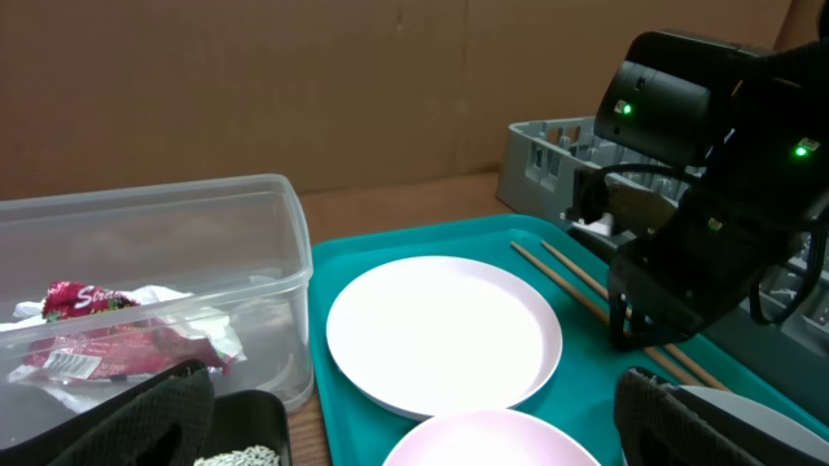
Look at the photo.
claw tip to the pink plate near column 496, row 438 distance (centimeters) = 16.6
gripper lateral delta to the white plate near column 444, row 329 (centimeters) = right 2.5
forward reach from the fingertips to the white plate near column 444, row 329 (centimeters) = 21.6
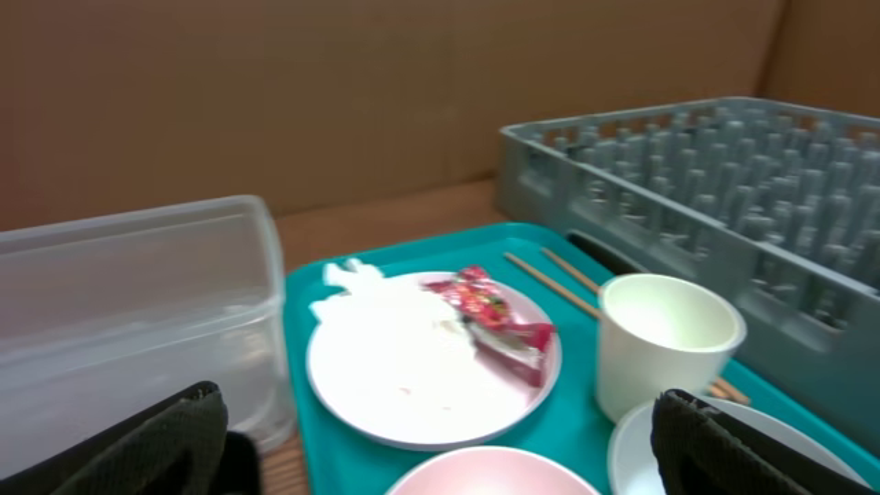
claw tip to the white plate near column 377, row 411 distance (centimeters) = 22.6
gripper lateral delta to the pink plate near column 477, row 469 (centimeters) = right 2.0
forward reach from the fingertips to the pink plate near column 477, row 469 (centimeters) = 8.8
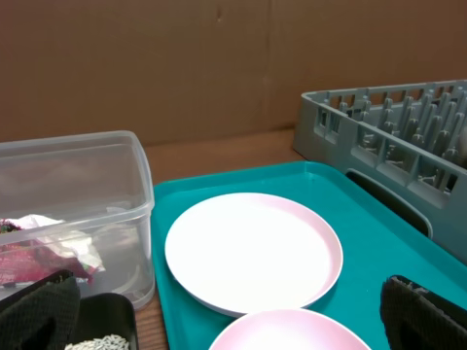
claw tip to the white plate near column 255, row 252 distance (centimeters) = 26.3
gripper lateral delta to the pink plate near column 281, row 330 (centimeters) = right 3.8
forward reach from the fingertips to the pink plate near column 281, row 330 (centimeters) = 8.9
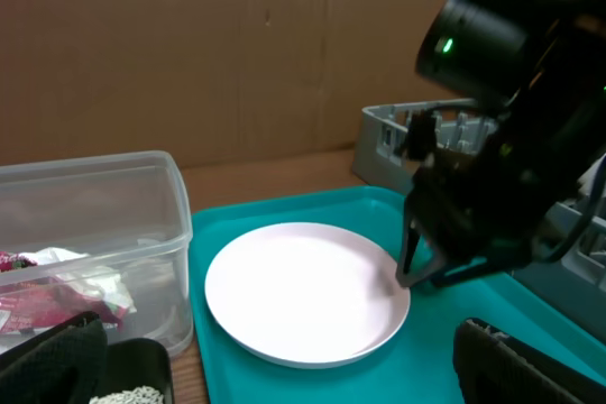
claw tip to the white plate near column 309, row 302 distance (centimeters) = 25.1
